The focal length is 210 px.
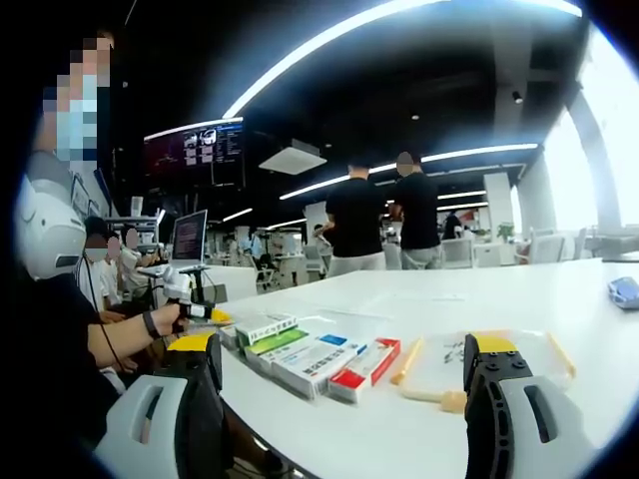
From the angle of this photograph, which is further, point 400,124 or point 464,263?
point 400,124

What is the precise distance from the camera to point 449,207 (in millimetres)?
5229

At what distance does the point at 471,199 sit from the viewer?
16.031 feet

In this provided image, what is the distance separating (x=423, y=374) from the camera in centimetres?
21.6

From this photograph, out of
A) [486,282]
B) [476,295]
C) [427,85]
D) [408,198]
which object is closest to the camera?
[476,295]

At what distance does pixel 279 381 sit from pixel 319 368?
0.070 m

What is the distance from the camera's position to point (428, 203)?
1.697 m

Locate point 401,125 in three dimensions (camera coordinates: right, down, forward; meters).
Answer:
(1.076, -1.984, 3.069)

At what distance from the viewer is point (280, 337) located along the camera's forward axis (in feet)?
1.132

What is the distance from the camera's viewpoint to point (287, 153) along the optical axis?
3.194 m

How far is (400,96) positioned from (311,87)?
48.79 inches

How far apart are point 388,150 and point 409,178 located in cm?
250.7

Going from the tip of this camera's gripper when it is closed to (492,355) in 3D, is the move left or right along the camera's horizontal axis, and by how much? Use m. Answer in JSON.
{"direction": "right", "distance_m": 0.058}

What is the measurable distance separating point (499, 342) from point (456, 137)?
444.6 centimetres

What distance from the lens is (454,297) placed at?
1.905 feet

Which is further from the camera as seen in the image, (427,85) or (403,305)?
(427,85)

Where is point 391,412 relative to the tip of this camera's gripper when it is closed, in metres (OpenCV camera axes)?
(0.049, 0.134, 0.047)

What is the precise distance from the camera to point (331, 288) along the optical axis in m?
0.937

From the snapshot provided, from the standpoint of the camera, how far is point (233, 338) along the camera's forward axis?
34.2 centimetres

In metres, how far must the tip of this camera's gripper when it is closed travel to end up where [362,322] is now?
0.388

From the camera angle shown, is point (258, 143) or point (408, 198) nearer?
point (408, 198)

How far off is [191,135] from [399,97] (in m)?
2.726

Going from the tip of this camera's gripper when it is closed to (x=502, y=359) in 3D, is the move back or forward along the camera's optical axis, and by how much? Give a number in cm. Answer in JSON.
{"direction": "back", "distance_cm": 6.8}

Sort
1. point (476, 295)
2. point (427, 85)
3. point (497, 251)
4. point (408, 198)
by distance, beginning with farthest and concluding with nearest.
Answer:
1. point (497, 251)
2. point (427, 85)
3. point (408, 198)
4. point (476, 295)

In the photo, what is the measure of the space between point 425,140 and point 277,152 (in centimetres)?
277.0

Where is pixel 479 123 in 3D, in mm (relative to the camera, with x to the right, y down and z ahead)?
(2552, -2156, 2730)

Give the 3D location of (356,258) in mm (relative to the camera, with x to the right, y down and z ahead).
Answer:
(146, 124, 1622)
